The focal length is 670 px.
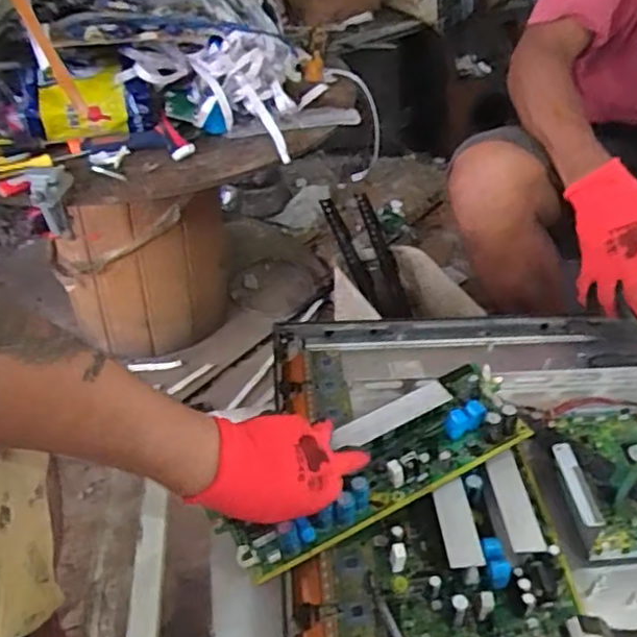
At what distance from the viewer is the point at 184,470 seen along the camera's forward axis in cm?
47.9

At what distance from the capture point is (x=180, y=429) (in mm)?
476

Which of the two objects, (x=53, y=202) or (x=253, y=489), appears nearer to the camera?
(x=253, y=489)

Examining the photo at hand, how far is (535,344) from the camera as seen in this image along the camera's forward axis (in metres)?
0.855

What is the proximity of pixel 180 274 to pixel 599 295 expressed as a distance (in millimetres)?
674

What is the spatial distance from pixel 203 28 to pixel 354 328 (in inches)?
16.91

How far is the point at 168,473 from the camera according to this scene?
47.8 centimetres

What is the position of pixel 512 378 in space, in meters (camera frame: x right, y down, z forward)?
(0.231, 0.072, 0.785)

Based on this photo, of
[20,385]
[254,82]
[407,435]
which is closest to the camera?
[20,385]

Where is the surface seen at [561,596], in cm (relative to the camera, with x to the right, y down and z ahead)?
(21.0, 24.1, 56.8)

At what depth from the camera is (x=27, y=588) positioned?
56.5 centimetres

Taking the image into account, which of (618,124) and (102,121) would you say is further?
(618,124)

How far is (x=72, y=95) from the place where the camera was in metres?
0.763

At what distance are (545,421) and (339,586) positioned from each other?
0.290 m

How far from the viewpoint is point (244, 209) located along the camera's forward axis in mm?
1611

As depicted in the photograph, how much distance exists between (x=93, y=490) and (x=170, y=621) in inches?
10.82

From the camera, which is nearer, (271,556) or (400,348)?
(271,556)

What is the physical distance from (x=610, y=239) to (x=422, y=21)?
1150 mm

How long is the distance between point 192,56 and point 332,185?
2.915 ft

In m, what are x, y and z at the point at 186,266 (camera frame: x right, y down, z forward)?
(-0.225, -0.089, 1.143)

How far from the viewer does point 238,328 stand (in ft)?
4.249

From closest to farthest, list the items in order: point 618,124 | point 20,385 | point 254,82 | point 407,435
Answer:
point 20,385, point 407,435, point 254,82, point 618,124

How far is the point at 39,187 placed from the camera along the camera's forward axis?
744 millimetres
